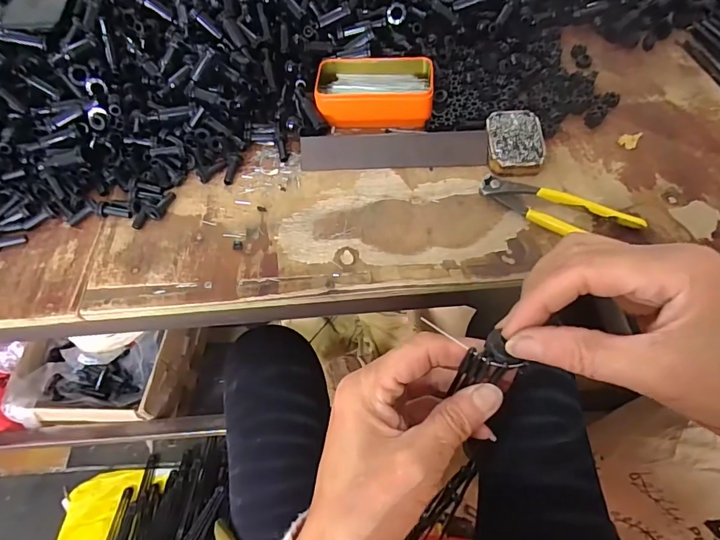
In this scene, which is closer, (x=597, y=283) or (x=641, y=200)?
(x=597, y=283)

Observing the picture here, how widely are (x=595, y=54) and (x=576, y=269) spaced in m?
0.542

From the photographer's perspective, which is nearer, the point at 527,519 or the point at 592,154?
the point at 527,519

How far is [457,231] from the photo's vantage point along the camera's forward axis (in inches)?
18.93

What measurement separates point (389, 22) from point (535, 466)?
544 millimetres

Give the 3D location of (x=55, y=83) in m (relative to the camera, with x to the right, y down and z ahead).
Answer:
(-0.374, -0.230, 0.554)

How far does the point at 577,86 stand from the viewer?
1.829 feet

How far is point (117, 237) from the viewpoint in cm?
50.3

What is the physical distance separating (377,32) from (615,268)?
50.1 cm

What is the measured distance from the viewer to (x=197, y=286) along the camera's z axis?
1.523 feet

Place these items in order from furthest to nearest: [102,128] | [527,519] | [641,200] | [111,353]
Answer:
[111,353], [102,128], [641,200], [527,519]

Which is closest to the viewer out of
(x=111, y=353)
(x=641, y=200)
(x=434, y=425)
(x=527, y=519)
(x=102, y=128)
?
(x=434, y=425)

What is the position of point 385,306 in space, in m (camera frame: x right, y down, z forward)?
(0.026, 0.038, 0.466)

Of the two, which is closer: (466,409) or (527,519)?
(466,409)

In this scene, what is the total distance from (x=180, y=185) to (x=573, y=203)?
443 mm

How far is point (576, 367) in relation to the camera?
7.85 inches

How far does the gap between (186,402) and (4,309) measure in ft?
2.300

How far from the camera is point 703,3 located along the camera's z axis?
0.606 m

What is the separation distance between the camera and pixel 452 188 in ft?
1.671

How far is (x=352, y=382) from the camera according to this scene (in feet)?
0.759

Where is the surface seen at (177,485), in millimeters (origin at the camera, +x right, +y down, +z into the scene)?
(-401, 475, 993)

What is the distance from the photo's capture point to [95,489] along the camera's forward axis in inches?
40.37

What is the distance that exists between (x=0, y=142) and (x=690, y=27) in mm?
869
